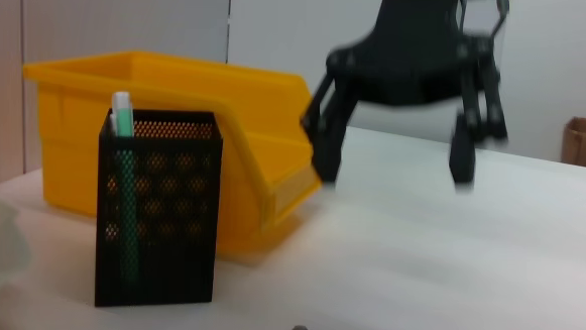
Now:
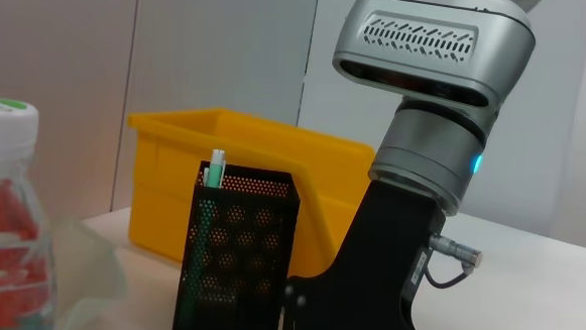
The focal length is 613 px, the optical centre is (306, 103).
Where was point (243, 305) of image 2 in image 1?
[172, 257]
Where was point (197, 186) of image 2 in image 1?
[103, 136]
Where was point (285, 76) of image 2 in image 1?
[205, 12]
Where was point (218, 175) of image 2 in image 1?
[128, 122]
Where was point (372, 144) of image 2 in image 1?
[304, 77]
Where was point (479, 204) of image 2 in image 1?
[414, 126]
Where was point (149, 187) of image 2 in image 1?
[59, 142]
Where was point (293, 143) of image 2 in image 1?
[216, 81]
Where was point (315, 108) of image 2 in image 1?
[241, 45]
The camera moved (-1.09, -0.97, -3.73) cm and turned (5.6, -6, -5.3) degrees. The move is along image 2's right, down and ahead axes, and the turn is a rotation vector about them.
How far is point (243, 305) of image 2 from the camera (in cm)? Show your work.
Same point in image 1: (172, 257)
Lens distortion: small
Without the rotation = (172, 257) rotated by (-5.6, 6, 5.3) degrees = (219, 309)
Disparity in x = 219 - 243 = -24 px
Pixels from centre = 219 - 306 = -87 px
Depth = (focal length * move right - pixels from centre * move ahead) / disparity = (613 * (-1.09) - (-87) * (-3.73)) / (-24) = (-668.17 - 324.51) / (-24) = -992.68 / (-24) = 41.4 cm
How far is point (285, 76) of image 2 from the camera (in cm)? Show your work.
Same point in image 1: (205, 12)
Lens distortion: small
Without the rotation = (205, 12) rotated by (-5.6, 6, 5.3) degrees = (277, 67)
Disparity in y = 67 - 76 = -9 px, too small to triangulate
Depth by eye: about 93.4 cm
